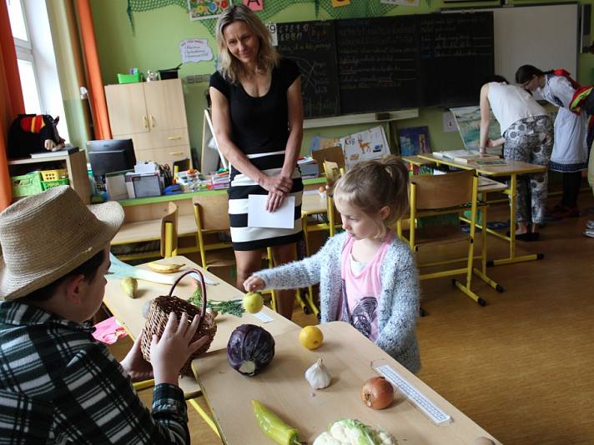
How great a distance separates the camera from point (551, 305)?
3.20 meters

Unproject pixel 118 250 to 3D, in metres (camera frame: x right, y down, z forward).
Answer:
(-1.12, 0.18, 3.23)

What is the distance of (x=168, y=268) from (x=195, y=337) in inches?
34.7

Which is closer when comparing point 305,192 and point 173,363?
point 173,363

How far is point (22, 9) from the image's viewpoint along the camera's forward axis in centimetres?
435

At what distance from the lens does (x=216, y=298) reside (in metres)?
1.75

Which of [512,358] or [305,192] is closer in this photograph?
[512,358]

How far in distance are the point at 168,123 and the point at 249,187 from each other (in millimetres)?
3163

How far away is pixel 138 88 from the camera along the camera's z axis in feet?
16.7

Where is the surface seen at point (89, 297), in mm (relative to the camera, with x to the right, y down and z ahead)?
(-395, 142, 981)

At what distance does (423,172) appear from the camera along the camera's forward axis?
15.8ft

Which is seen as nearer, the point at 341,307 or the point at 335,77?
the point at 341,307

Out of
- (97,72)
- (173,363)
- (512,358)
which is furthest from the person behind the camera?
(97,72)

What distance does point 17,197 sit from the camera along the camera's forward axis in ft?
9.78

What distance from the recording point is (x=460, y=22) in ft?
19.1

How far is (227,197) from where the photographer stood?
2.89 m

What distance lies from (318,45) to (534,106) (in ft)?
7.90

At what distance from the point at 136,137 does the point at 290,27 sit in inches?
79.7

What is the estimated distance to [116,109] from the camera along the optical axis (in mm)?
5106

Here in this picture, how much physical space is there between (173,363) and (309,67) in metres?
4.96

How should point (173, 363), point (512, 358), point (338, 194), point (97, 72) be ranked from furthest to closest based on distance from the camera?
point (97, 72)
point (512, 358)
point (338, 194)
point (173, 363)

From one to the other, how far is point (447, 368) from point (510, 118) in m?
2.60

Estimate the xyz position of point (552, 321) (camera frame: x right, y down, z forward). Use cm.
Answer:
(149, 58, 299)
